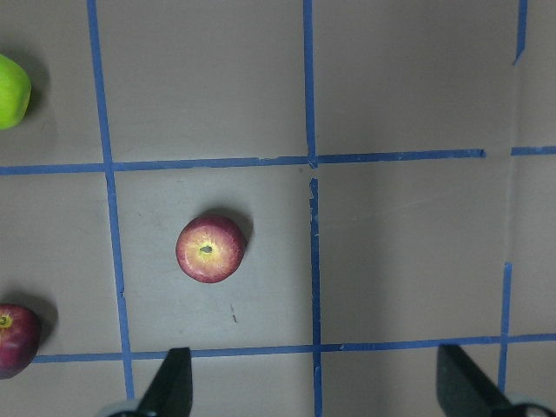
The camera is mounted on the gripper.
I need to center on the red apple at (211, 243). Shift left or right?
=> Left
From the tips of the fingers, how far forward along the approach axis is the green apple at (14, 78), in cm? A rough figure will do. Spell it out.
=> Twenty-six centimetres
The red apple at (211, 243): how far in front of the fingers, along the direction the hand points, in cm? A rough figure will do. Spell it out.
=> Twenty-seven centimetres
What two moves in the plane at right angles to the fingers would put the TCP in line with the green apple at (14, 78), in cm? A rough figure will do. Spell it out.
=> Left by twenty-eight centimetres / up by sixteen centimetres
